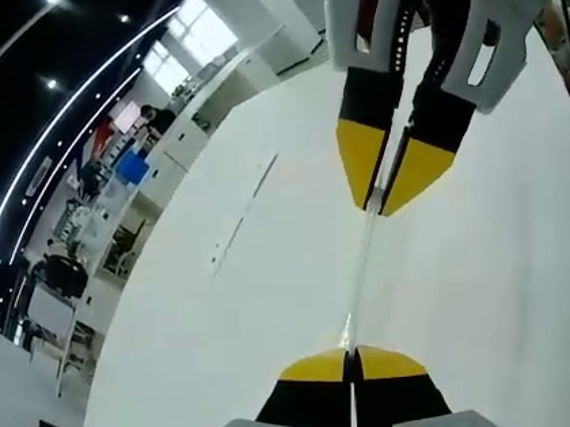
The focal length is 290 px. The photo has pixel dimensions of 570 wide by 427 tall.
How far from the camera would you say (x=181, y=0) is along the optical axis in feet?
12.928

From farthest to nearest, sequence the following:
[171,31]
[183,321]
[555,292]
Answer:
[171,31] → [183,321] → [555,292]

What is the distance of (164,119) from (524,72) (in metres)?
3.525

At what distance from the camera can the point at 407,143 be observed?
112mm

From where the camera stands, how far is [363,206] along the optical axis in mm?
143

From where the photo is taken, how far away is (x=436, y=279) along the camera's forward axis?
0.823 feet

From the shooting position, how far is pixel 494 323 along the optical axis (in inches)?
7.33

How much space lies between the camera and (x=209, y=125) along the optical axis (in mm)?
3226

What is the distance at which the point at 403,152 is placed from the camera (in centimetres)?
11.6

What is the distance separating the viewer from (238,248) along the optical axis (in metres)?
0.529

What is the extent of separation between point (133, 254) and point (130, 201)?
2.083 metres

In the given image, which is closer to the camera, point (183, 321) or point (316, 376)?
point (316, 376)

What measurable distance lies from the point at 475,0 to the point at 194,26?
5.804 m

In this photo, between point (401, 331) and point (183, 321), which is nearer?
point (401, 331)

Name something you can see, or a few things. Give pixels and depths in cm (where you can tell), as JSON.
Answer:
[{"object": "clear plastic zip bag", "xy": [361, 282]}, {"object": "white table", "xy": [228, 336], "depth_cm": 41.5}]

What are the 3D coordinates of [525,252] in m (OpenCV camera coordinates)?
(0.219, 0.037, 0.195)

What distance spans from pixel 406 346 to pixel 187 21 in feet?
19.315

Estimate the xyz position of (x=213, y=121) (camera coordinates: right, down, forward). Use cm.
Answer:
(-86.1, -105.3, 316.8)
